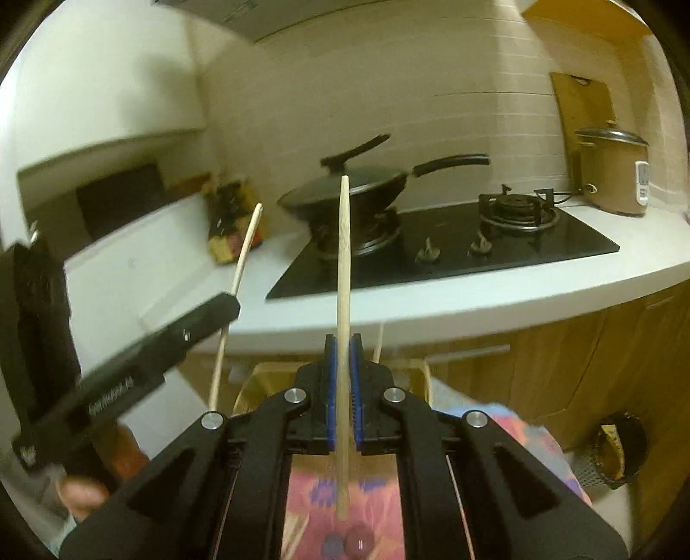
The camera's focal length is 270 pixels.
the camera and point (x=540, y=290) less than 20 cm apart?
No.
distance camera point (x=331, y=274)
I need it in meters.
Roughly 0.522 m.
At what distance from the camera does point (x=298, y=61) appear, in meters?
Roughly 0.654 m.
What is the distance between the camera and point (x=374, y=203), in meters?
Roughly 0.535 m.
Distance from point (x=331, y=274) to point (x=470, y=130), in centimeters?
Roughly 65.7 cm.
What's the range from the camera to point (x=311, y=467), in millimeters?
Roughly 271 mm.
